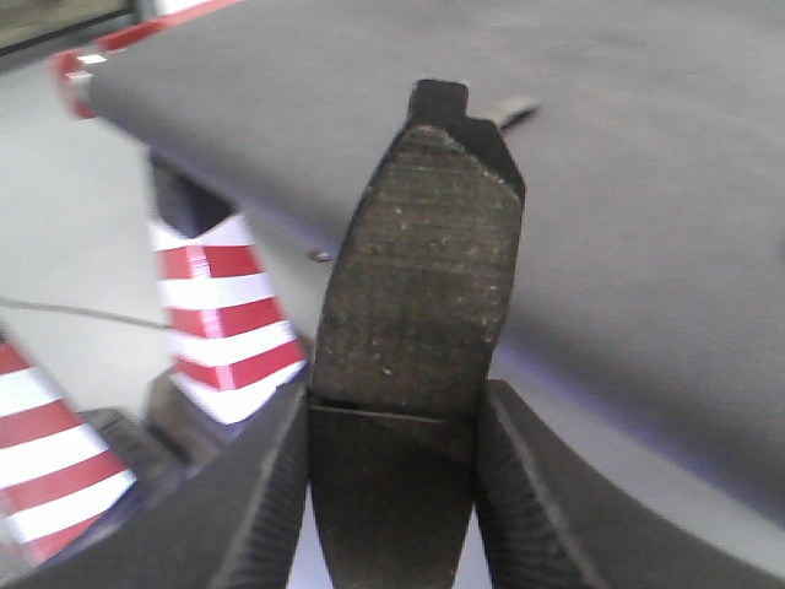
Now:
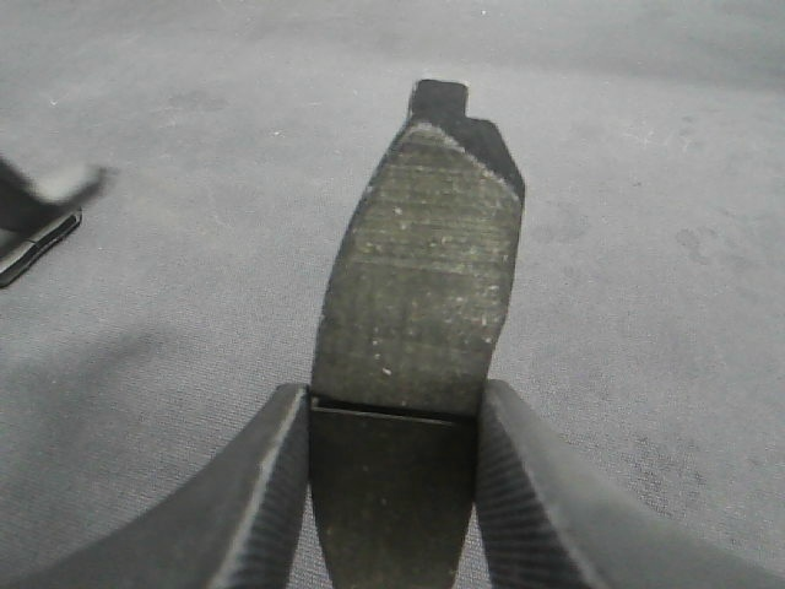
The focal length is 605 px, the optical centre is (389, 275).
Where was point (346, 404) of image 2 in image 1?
moved
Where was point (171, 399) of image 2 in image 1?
[624, 248]
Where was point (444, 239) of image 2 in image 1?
moved
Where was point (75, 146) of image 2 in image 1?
[517, 54]
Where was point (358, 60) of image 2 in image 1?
[769, 23]
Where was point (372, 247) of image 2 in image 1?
moved
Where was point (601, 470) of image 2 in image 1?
out of view
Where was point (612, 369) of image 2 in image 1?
out of view
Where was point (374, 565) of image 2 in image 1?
moved
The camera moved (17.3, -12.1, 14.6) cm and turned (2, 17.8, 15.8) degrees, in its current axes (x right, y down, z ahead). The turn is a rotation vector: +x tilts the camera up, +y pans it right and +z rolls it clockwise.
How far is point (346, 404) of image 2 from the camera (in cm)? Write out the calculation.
Same point in image 1: it moved, so can't triangulate
Depth ≈ 12.1 cm
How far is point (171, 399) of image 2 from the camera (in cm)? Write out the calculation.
Same point in image 1: (624, 248)
Lens distortion: small
With the camera's turn undone = (624, 248) rotated by (-2, -17.8, -15.8) degrees = (415, 236)
Disparity in x = 415 - 171 = 244 px
Pixels from centre = 415 - 389 = 26 px
Depth = (focal length · move right - pixels from centre · move ahead) / disparity = (605 · 17.3 - 26 · 14.6) / 244 = (10466.5 - 379.6) / 244 = 10086.9 / 244 = 41.3 cm
